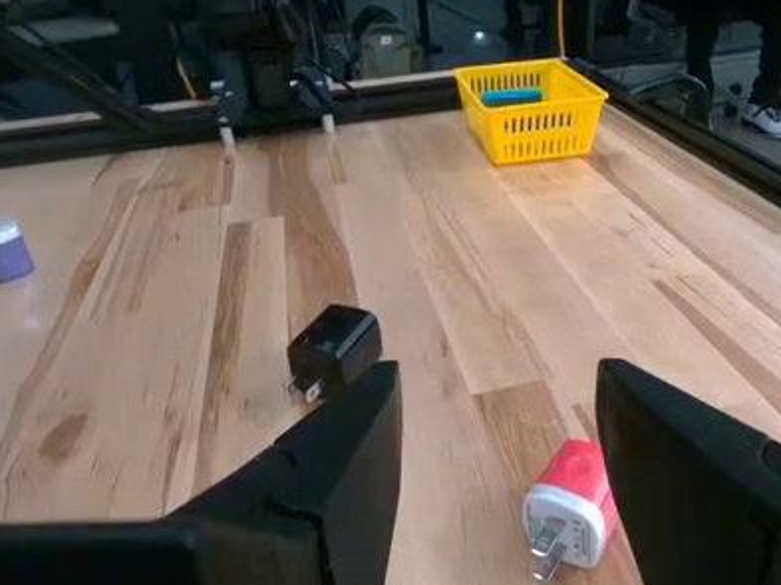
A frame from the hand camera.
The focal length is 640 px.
(1) Across the image, toward the black plug at (338,345), which way does the red-white plug at (567,510) need to go? Left or right?
Solution: left
(2) Does a 0.3 m forward stroke of the gripper carry the fingertips past the black plug at (338,345)? Reply YES or NO.
Solution: YES
(3) Image-space vertical direction needed to move the black plug at (338,345) onto the red-white plug at (567,510): up or down?
Solution: down
